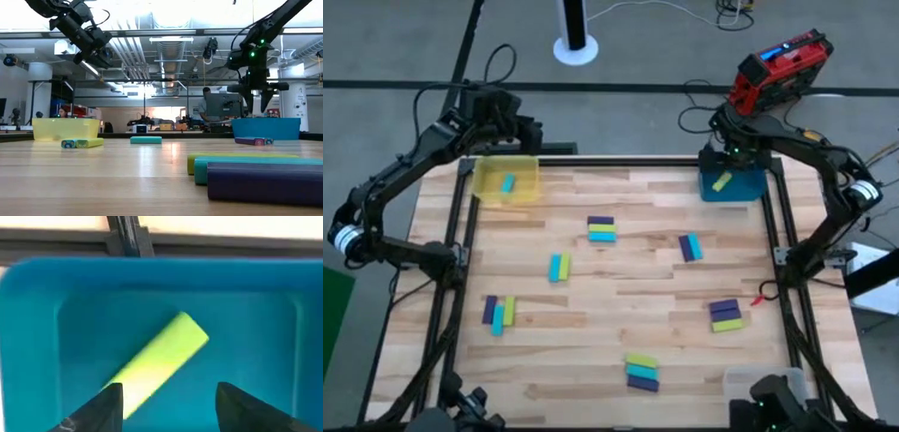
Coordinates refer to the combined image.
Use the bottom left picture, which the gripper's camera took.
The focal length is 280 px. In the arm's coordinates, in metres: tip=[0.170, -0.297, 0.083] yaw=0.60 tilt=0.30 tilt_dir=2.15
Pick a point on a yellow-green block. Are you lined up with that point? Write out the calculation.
Yellow-green block: pixel (159, 362)
Spot straight below the gripper: (165, 371)
Gap right in the image ≈ -0.003 m
Gap up in the image ≈ 0.006 m
Image right, in the arm's axes = (cos(yaw), sin(yaw)) = (cos(0.60), sin(0.60)) = (0.825, 0.565)
Image up, in the arm's axes = (-sin(yaw), cos(yaw)) = (-0.565, 0.825)
Move = gap right · image right + gap up · image up = -0.003 · (0.825, 0.565) + 0.006 · (-0.565, 0.825) = (-0.006, 0.003) m
Goal = tip + move = (0.170, -0.297) + (-0.006, 0.003) = (0.164, -0.294) m
Distance to move = √((-0.006)² + 0.003²) = 0.007 m
Lined up (within 0.02 m)? 0.007 < 0.02, so yes
